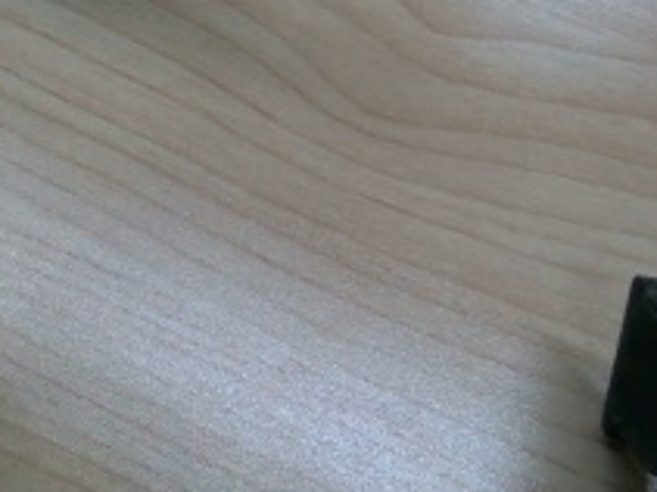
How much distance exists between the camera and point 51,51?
12.3cm

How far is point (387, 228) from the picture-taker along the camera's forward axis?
115mm

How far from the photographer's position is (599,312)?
113mm

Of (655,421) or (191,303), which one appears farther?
(191,303)

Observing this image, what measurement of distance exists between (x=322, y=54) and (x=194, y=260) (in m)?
0.049

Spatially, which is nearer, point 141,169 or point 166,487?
point 166,487

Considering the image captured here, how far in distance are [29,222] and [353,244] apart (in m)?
0.054

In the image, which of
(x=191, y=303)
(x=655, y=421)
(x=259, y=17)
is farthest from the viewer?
(x=259, y=17)

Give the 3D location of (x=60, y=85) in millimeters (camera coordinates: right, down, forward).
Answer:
(-49, -30, 119)

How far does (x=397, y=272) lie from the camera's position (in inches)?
4.40

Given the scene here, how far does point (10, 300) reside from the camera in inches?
3.91

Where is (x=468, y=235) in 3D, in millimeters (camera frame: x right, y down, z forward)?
(22, -2, 117)

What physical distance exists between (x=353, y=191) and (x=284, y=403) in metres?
0.039

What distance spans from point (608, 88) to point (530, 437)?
0.069 metres

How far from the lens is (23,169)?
0.362 ft

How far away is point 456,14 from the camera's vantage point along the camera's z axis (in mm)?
140

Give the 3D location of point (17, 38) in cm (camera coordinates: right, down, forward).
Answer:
(-6.0, -4.0, 12.3)

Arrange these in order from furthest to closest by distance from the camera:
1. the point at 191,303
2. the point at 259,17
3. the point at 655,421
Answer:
the point at 259,17 → the point at 191,303 → the point at 655,421

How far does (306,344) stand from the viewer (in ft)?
0.340

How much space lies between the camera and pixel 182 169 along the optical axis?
115 millimetres

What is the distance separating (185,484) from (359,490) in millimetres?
24

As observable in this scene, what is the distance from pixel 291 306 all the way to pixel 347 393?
0.016 meters

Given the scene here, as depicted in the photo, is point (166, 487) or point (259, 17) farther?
point (259, 17)
